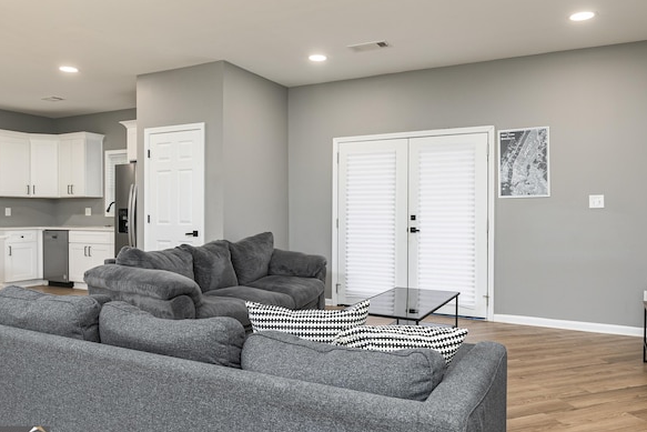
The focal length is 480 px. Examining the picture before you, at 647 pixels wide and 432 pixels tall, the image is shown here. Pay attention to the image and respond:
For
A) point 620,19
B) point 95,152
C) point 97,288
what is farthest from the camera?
point 95,152

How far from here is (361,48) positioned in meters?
4.58

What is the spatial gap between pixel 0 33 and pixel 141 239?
7.74ft

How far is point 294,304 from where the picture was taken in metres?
4.08

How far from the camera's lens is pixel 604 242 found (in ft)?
14.7

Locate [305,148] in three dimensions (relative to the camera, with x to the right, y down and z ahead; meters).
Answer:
(-0.22, -0.83, 5.95)

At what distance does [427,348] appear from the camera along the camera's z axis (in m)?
1.42

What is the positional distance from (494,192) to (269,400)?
165 inches

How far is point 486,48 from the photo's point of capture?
4.55 meters

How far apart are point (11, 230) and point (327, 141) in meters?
4.92

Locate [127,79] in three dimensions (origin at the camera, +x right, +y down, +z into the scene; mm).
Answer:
(-2291, -1594, 5693)

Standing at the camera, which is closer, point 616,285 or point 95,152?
point 616,285

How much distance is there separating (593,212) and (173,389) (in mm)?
4354

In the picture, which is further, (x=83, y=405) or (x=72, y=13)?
(x=72, y=13)

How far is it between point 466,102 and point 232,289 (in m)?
3.06

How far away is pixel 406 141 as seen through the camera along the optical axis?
5.34m

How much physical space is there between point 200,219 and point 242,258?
82 centimetres

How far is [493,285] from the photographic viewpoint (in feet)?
16.2

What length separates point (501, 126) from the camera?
4900 millimetres

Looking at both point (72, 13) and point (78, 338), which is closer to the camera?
point (78, 338)

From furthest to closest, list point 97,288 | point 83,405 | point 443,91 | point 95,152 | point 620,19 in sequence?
point 95,152 > point 443,91 > point 620,19 > point 97,288 > point 83,405

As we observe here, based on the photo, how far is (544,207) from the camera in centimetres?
471

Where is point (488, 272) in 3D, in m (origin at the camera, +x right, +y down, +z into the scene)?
(1.70, 0.58, 4.95)
